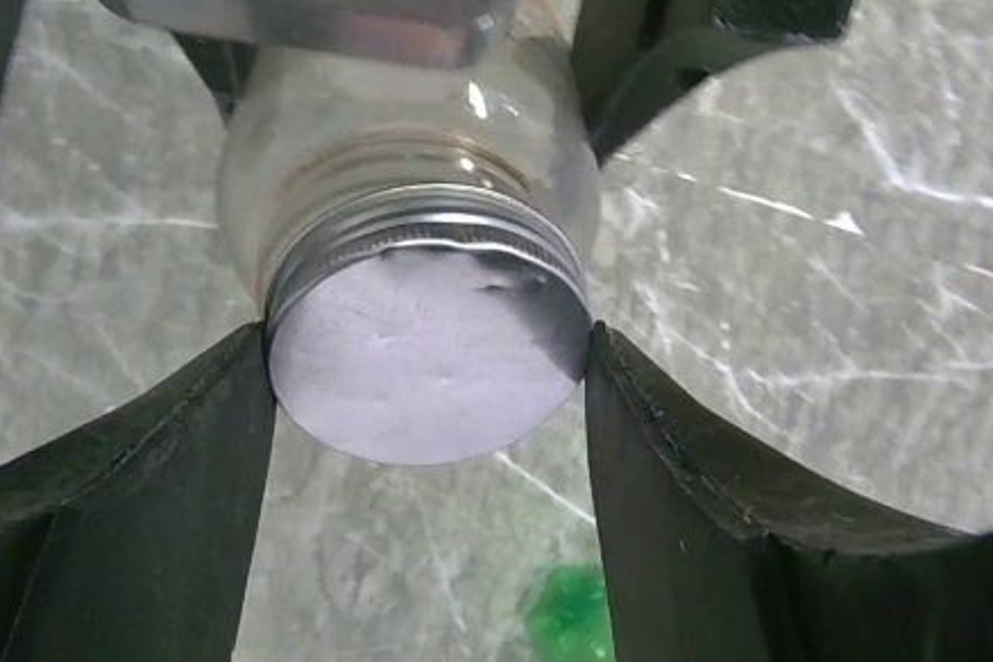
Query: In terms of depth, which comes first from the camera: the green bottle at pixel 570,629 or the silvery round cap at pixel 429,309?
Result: silvery round cap
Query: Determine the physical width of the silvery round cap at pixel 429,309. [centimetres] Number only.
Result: 5.0
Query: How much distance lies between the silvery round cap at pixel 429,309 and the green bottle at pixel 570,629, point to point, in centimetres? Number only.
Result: 35.8
